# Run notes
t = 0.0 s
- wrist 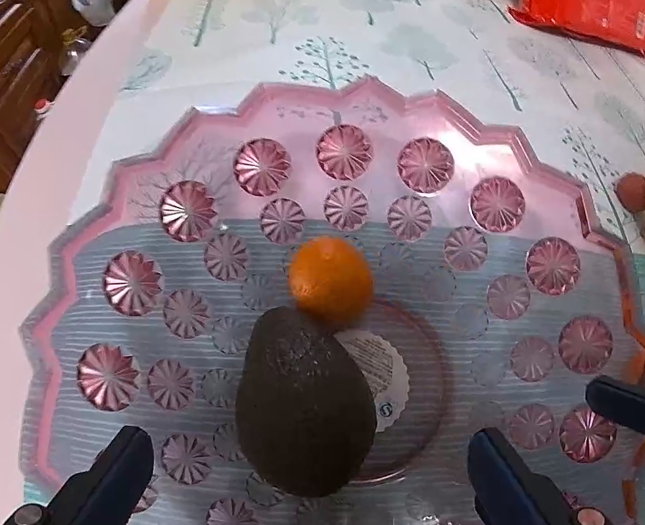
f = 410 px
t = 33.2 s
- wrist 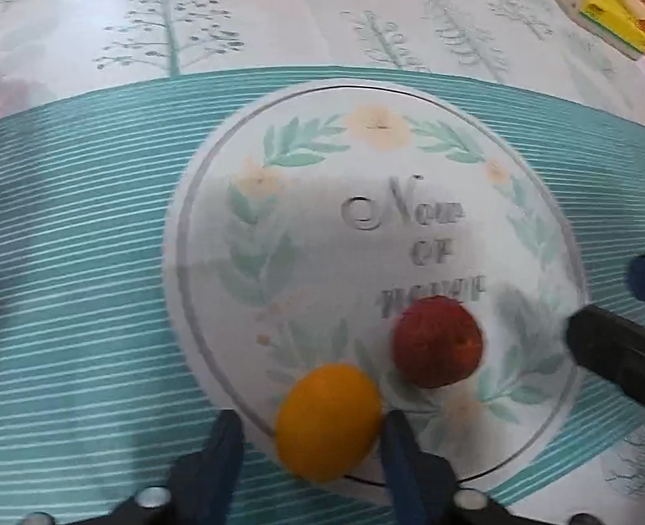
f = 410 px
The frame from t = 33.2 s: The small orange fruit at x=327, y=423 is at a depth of 4 inches.
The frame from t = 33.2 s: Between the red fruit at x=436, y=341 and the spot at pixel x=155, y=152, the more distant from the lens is the spot at pixel x=155, y=152.
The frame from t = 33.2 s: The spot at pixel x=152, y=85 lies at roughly 7 inches from the camera.
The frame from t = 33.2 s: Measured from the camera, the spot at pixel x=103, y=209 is 6 inches away.
